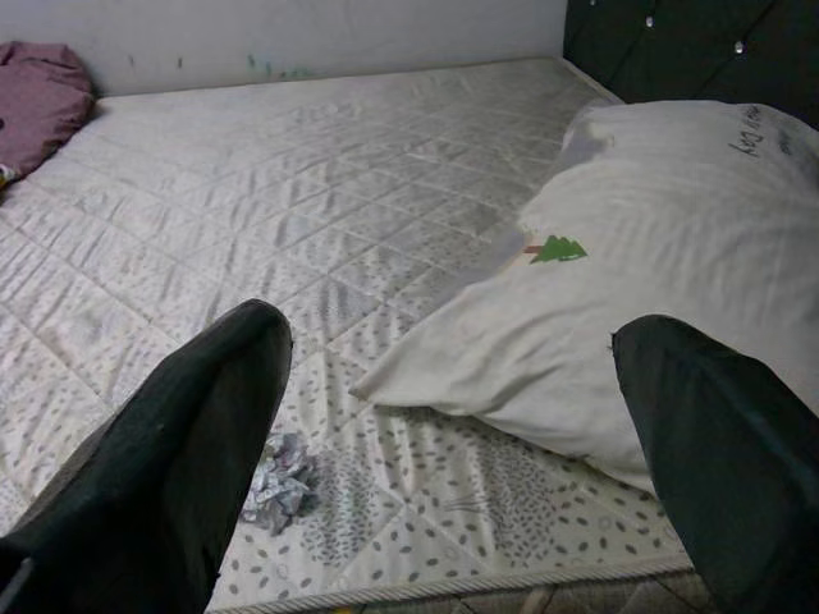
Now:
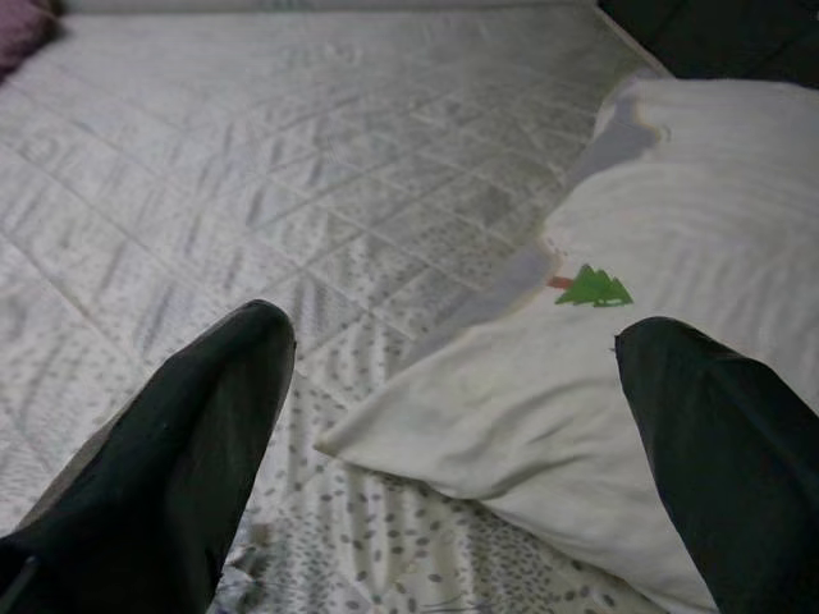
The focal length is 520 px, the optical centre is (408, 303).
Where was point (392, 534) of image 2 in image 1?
[415, 455]
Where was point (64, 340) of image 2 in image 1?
[135, 340]
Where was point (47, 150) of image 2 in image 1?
[101, 202]
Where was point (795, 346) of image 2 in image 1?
[708, 272]
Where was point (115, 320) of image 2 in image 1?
[175, 322]
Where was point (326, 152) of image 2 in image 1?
[337, 188]
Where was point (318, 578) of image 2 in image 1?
[359, 489]
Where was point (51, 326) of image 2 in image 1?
[123, 331]
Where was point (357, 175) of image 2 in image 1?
[365, 203]
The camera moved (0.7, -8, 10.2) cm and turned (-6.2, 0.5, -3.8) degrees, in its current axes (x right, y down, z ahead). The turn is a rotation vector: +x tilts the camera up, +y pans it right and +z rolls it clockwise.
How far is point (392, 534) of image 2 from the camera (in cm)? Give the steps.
In image 1: (415, 455)
Lens distortion: small
Corrected for the turn = (415, 455) rotated by (6.2, -0.5, 3.8) degrees = (402, 396)
Shift in y = 396 - 534 = -138 px
Pixels from centre = 396 - 303 = 93 px
Depth = (focal length * move down - pixels from centre * move ahead) / shift = (520 * (-8) - 93 * 10.2) / (-138) = (-4160 - 948.6) / (-138) = -5108.6 / (-138) = 37.0 cm
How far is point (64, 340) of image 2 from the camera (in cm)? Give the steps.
In image 1: (135, 340)
Lens distortion: small
Corrected for the turn = (135, 340) rotated by (6.2, -0.5, 3.8) degrees = (129, 265)
Shift in y = 265 - 340 = -75 px
Pixels from centre = 265 - 303 = -38 px
Depth = (focal length * move down - pixels from centre * move ahead) / shift = (520 * (-8) - (-38) * 10.2) / (-75) = (-4160 - (-387.6)) / (-75) = -3772.4 / (-75) = 50.3 cm
